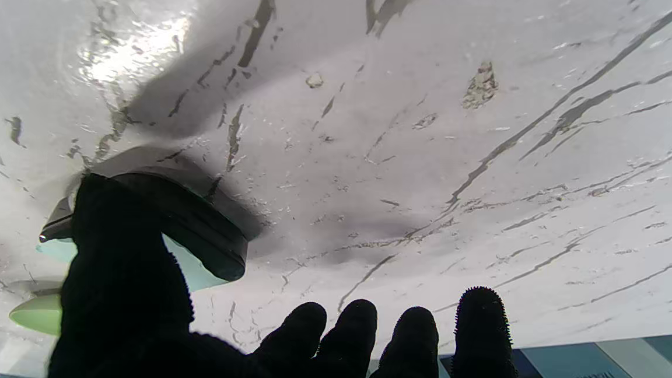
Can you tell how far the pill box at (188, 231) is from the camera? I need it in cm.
Somewhere near 11.3 centimetres.
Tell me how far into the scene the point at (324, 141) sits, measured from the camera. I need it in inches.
Around 4.5 inches.
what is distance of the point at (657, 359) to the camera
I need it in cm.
Close to 47.9 centimetres.
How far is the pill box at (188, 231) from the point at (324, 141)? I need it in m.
They're about 0.060 metres apart.
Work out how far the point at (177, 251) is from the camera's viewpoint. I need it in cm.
Somewhere near 11.9 centimetres.
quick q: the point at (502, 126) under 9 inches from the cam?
yes
